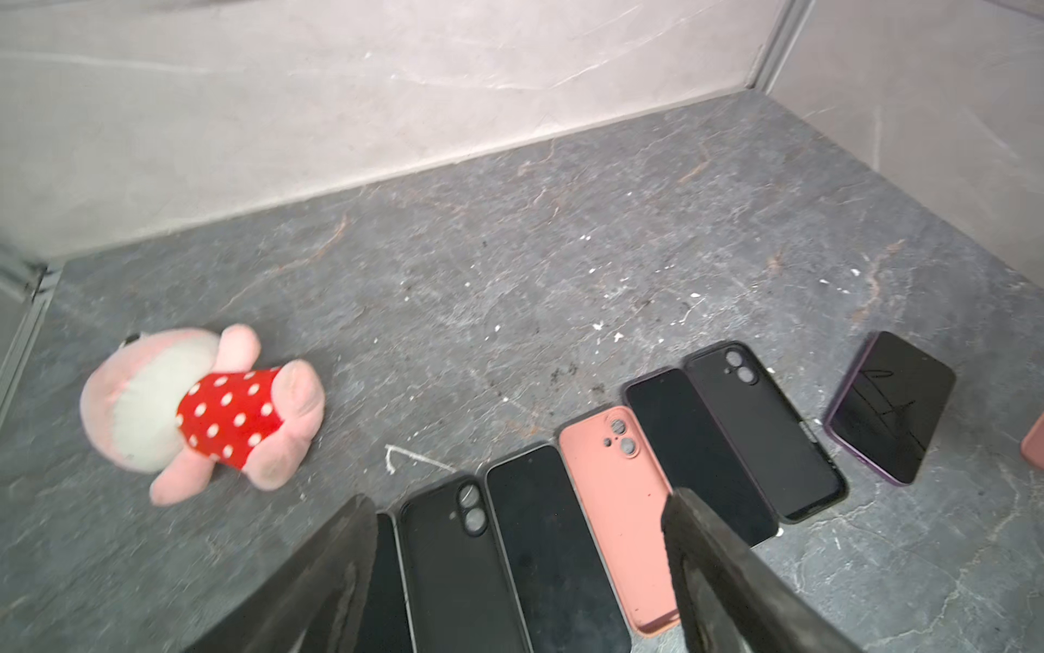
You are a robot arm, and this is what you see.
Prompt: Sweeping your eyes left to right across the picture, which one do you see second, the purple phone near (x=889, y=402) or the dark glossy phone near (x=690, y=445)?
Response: the purple phone

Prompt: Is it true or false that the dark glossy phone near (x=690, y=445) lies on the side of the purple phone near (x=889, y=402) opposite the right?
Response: true

